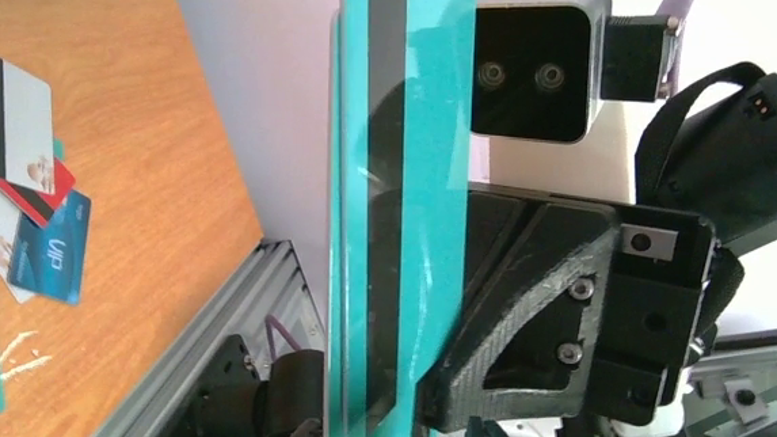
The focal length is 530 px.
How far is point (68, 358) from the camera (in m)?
0.361
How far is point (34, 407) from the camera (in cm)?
33.0
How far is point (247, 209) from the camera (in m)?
0.654
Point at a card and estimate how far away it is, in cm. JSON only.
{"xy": [46, 266], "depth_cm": 35.5}
